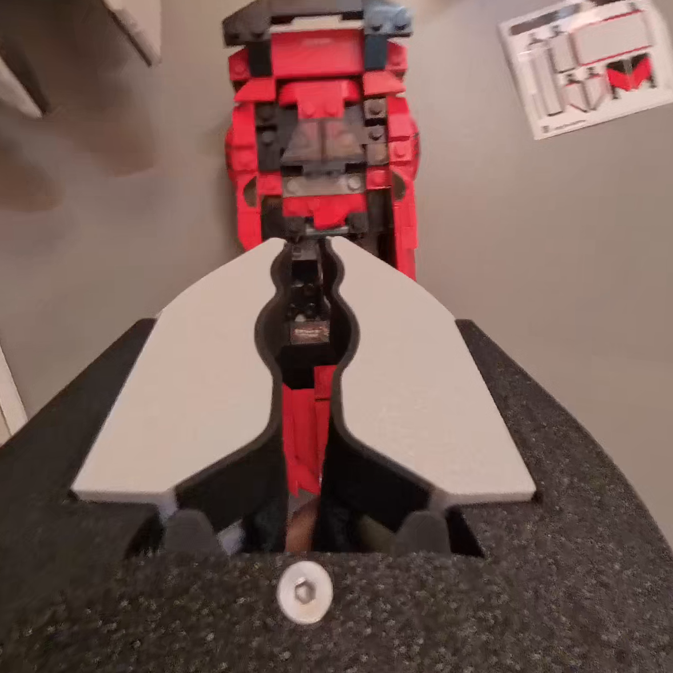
How far from the camera would you say the spot at pixel 592,91 is (centimeters)?
Answer: 19 cm.
what's the real distance the spot at pixel 44,284 to the spot at pixel 592,91
In centimeters, please.
Answer: 24 cm.
At what distance from the camera does the spot at pixel 44,284 appear (centimeters)?
Answer: 18 cm.
Tell me the distance between the spot at pixel 320,376 and the spot at pixel 574,80. In centimeters, please.
Answer: 16 cm.
Say which is more distant from the camera: the spot at pixel 556,496 or the spot at pixel 320,376.
Answer: The spot at pixel 320,376.
Estimate the distance from the camera to the spot at pixel 560,28. In centimeters, please.
Answer: 19 cm.
I'm trying to figure out how much farther back the spot at pixel 574,80 is than the spot at pixel 474,413. Any idea (centimeters)?
Answer: 11 cm.
